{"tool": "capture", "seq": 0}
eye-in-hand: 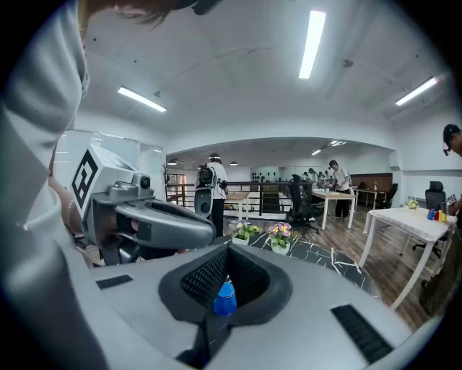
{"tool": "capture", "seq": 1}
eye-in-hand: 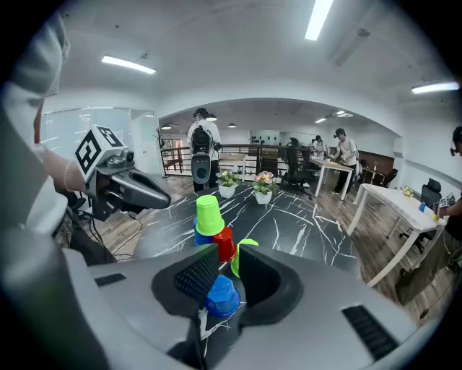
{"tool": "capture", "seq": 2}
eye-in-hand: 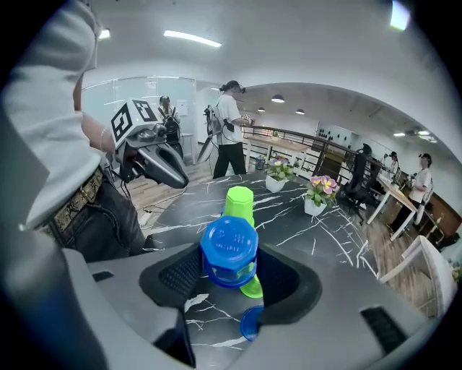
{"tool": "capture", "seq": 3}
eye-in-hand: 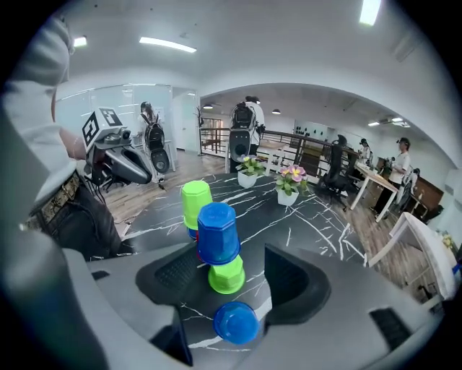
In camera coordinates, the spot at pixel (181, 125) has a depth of 3.46 m.
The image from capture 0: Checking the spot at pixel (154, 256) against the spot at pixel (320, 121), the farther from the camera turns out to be the spot at pixel (320, 121).
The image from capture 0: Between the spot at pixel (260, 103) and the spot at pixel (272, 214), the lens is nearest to the spot at pixel (260, 103).
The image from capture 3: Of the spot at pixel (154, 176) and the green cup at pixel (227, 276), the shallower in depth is the green cup at pixel (227, 276).
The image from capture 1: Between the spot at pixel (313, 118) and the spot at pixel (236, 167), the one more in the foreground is the spot at pixel (236, 167).
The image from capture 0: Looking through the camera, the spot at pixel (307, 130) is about 2.12 m away.
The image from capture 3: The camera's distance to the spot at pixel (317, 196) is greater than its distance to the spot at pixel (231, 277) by 0.32 m.
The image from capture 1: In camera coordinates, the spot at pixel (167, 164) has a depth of 3.57 m.
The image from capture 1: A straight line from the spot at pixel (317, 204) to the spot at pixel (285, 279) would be 2.42 m long.
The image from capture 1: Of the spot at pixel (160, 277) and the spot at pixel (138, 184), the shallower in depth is the spot at pixel (160, 277).
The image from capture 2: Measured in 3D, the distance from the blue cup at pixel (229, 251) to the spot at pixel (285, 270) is 0.05 m.
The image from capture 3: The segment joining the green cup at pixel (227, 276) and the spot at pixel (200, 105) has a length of 4.13 m.
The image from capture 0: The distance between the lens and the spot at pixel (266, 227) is 2.22 m.
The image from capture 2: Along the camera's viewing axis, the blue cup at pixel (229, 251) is 0.09 m out.
